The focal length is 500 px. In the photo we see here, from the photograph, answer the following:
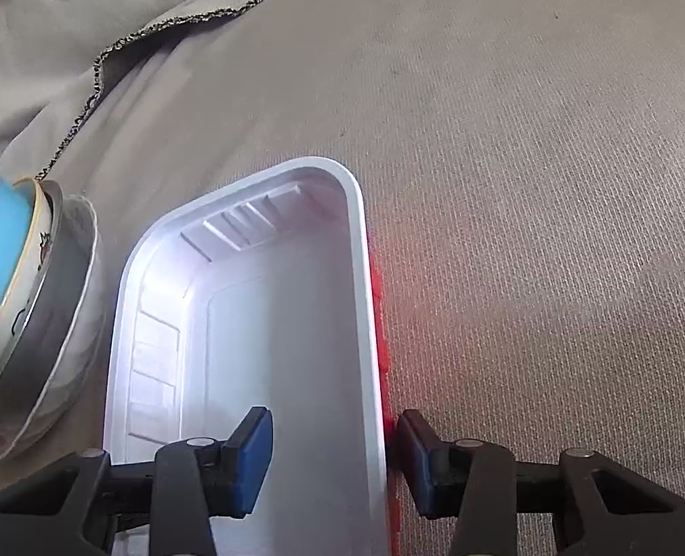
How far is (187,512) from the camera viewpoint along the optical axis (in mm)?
67

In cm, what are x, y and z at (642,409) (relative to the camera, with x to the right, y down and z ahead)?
(8.8, 3.7, 12.5)

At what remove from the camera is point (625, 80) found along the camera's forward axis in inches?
6.97

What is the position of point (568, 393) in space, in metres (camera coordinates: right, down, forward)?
(0.068, 0.034, 0.138)

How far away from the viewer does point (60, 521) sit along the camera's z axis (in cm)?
5.9

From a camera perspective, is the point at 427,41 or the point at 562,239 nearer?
the point at 562,239

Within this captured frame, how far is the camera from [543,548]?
4.32 inches

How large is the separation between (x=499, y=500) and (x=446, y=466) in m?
0.025

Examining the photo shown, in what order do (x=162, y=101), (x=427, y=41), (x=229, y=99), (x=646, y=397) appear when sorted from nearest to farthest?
(x=646, y=397) → (x=427, y=41) → (x=229, y=99) → (x=162, y=101)

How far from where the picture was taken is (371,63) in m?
0.259

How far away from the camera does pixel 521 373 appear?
0.486 ft

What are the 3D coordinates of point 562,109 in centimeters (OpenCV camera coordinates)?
(9.0, -7.0, 18.5)

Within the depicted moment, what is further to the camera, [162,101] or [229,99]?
[162,101]

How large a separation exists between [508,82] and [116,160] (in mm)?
297

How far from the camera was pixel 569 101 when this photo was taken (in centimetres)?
18.5

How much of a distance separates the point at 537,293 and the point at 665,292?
43mm

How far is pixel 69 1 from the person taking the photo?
0.448 metres

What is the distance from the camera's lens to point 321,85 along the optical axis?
271mm

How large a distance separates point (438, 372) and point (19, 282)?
18.8cm

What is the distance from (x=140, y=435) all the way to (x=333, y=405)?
0.069 meters

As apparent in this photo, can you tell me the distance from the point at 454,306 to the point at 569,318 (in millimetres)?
40

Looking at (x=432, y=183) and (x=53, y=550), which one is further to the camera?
(x=432, y=183)

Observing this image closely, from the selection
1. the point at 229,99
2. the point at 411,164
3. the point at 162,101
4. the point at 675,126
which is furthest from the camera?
the point at 162,101
